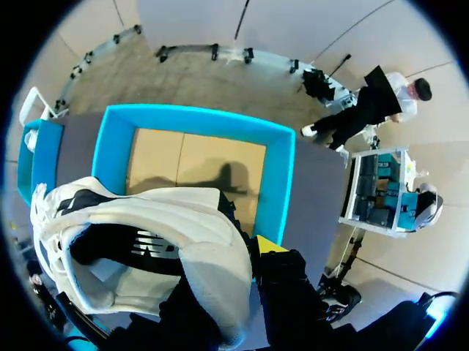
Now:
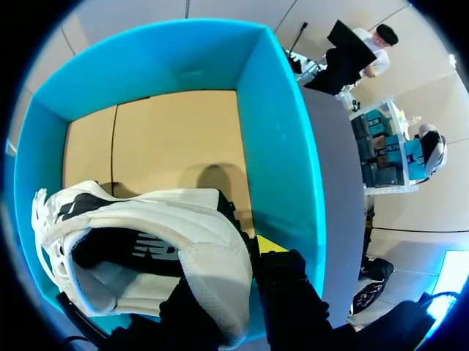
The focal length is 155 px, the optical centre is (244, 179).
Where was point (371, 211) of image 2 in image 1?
[359, 242]
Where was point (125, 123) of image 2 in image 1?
[190, 149]
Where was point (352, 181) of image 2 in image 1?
[327, 219]
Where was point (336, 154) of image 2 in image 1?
[321, 198]
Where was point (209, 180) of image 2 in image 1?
[236, 199]
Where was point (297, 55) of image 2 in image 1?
[334, 81]
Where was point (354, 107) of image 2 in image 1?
[373, 142]
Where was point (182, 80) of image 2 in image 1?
[234, 135]
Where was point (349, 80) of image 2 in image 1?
[373, 121]
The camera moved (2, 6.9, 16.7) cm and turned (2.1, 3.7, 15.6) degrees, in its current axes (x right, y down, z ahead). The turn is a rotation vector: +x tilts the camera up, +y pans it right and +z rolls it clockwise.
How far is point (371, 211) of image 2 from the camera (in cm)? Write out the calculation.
Match in image 1: (359, 242)
Lens distortion: too large to triangulate
Estimated depth ≈ 137.7 cm
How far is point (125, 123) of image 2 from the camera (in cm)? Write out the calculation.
Match in image 1: (190, 149)
Lens distortion: too large to triangulate
Estimated depth ≈ 17.6 cm
